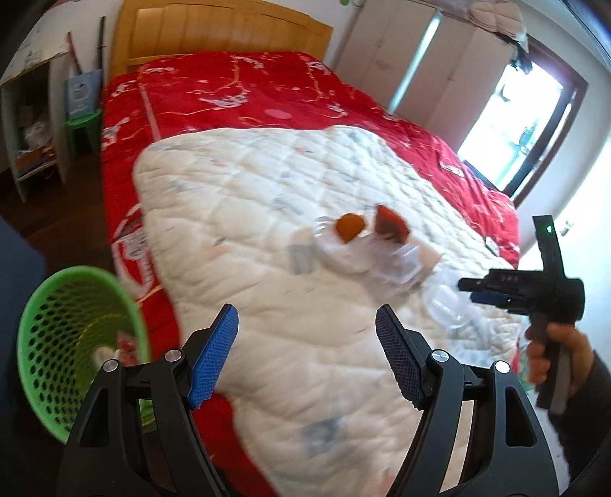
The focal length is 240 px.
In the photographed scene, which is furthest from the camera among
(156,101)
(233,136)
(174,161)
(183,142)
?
(156,101)

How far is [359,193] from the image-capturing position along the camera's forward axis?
1.483 feet

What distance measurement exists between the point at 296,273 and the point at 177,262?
13.3 cm

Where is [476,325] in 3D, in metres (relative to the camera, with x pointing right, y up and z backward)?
(0.265, -0.124, -0.286)

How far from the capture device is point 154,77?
27.03 inches

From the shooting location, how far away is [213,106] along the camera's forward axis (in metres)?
0.55

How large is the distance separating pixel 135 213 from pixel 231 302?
254mm

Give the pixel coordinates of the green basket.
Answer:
[46, 329]

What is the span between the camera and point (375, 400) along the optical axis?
0.19 meters

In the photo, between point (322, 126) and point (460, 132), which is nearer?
point (322, 126)

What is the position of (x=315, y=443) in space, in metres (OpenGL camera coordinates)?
(0.007, -0.171, -0.153)

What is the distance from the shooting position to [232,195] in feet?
1.00

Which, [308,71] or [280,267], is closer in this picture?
[280,267]

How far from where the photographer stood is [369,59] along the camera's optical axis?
1.62 metres

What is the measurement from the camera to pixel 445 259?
0.40 m

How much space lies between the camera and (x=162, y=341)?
222mm

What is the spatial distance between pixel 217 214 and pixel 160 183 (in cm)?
13.4

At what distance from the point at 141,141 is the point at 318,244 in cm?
50.4
